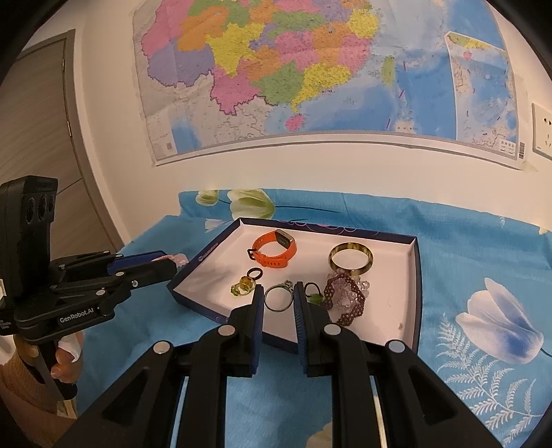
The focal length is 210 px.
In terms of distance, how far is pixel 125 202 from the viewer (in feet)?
2.981

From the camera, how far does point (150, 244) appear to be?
42.2 cm

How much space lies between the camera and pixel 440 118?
0.678 feet

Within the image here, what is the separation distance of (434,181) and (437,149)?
5.4 cm

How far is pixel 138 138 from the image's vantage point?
0.565 m

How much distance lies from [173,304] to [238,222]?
18.3 centimetres

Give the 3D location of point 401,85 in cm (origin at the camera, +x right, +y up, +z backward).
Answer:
(18.3, 22.7, -21.1)

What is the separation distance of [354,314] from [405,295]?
70 mm

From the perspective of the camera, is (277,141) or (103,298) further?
(277,141)

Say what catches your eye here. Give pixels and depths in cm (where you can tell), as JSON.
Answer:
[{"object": "purple beaded bracelet", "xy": [345, 300]}, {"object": "orange watch", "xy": [274, 250]}, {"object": "yellowish bangle", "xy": [350, 264]}, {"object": "white floor", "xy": [412, 276], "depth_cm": 22.0}, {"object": "silver ring", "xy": [278, 299]}, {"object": "small black ring", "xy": [254, 274]}]

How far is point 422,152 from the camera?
255 mm

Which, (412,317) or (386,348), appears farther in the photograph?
(412,317)

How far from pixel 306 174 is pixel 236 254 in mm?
194

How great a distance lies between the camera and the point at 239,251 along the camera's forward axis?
34.1 cm

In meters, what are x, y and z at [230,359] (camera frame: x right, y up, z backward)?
(-0.017, -0.045, -0.068)

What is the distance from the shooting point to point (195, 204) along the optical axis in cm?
54.5

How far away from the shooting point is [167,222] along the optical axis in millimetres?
501

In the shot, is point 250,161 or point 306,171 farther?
point 250,161
